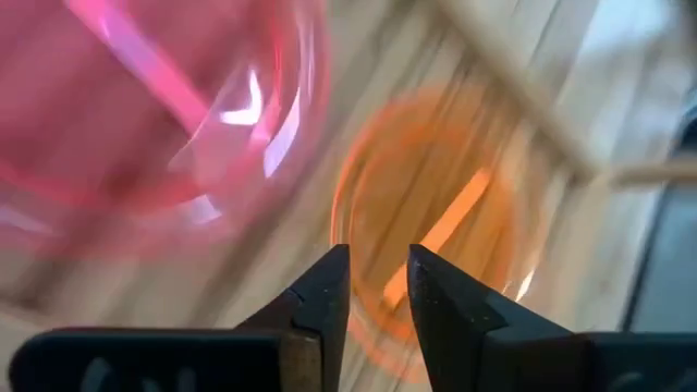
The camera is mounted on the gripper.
On the wrist cam picture, the pink plate at pixel 163,98 is away from where the fingers aim, vertically, by 4.5 cm up.
The lateral offset of the pink plate at pixel 163,98 from the gripper fingertips is 8.8 cm left.
To line the gripper up with the orange plate at pixel 436,218, it needs to move 4.2 cm right.
The remaining forward travel before the fingers are even with the pink plate at pixel 163,98 is 5.4 cm.
